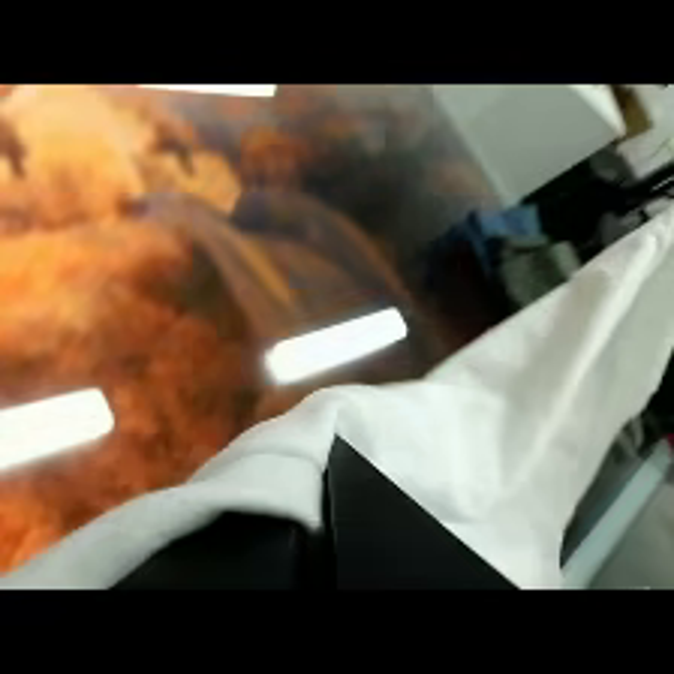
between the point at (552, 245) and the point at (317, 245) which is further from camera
the point at (552, 245)
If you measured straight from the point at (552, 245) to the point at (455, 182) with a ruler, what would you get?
6.6 in
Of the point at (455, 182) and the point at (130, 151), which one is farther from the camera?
the point at (455, 182)
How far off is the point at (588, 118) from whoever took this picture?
97.8 in
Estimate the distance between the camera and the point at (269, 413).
23.4 in
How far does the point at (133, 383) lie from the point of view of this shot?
20.6 in
